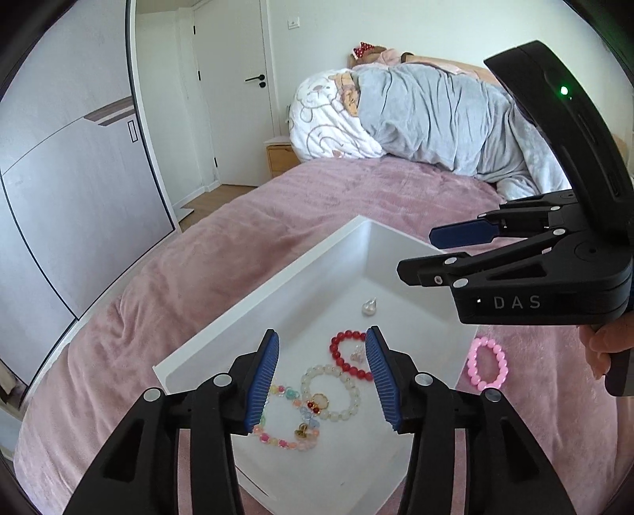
The image puts the door at pixel (x=234, y=87) at a depth of 147.2 centimetres.
Going straight from the white quilt at pixel (x=329, y=115) to the grey blanket at pixel (x=448, y=119) covers 41.8 centimetres.
Comparing the white tray at pixel (x=258, y=293) with the white quilt at pixel (x=329, y=115), the object at greater depth is the white quilt.
The direct distance between the white tray at pixel (x=258, y=293) and the door at pixel (x=234, y=87) works out to 208.9 centimetres.
Along the camera's viewing axis, the grey blanket at pixel (x=448, y=119) is 63.0 centimetres out.
The wooden nightstand at pixel (x=279, y=159) appears at a camera distance of 133.1 centimetres.
The surface at (x=293, y=338) is at a depth of 28.1 centimetres.
